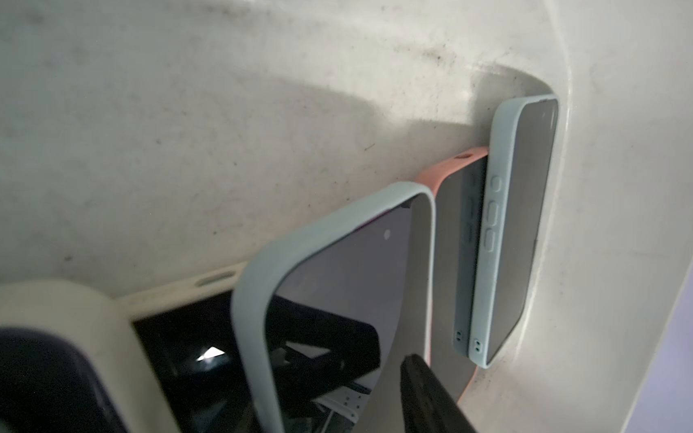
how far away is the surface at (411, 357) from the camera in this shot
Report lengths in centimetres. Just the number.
9.0

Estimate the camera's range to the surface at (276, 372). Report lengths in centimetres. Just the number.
7.8

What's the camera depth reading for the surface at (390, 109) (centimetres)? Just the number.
10.5

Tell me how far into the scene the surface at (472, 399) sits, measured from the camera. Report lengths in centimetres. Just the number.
22.7

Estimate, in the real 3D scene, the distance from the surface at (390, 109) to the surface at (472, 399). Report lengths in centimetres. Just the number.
23.4

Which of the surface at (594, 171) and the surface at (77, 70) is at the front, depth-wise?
surface at (77, 70)

